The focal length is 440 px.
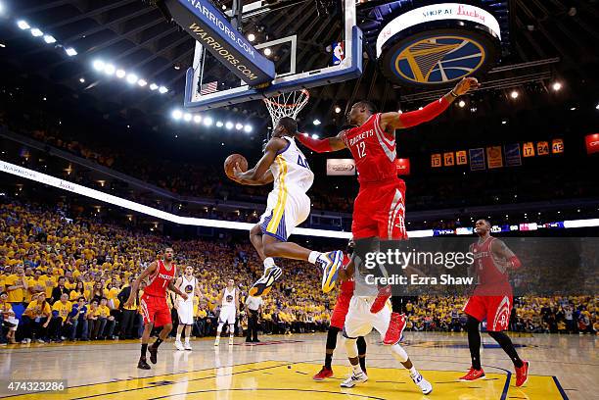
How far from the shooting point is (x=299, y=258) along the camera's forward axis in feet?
13.6

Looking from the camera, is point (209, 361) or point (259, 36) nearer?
point (209, 361)

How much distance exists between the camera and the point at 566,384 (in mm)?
5734

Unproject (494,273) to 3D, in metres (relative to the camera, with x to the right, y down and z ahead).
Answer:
(2.77, 1.03, 6.27)

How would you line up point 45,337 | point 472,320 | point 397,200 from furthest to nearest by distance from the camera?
point 45,337 > point 472,320 > point 397,200

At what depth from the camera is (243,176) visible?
4.53 meters

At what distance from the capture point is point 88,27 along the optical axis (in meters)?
16.1

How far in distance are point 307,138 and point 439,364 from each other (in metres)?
5.51

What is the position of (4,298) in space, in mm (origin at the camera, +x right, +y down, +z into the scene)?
(-6929, 2310, 10375)

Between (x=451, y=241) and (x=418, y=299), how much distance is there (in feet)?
31.2

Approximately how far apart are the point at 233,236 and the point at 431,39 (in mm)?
23912

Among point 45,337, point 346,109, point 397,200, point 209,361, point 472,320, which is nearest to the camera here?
point 397,200

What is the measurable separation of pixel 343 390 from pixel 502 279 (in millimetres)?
2822

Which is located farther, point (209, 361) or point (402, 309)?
point (402, 309)

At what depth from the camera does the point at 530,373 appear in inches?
273

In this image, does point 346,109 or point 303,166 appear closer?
point 303,166

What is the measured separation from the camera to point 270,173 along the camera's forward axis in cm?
459

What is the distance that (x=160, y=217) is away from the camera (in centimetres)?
2612

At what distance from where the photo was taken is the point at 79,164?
74.7 feet

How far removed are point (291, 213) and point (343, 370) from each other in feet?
13.0

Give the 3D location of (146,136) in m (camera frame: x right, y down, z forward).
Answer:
(-10.03, -4.13, 28.94)

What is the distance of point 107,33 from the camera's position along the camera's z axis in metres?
16.9

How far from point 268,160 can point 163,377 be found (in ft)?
11.3
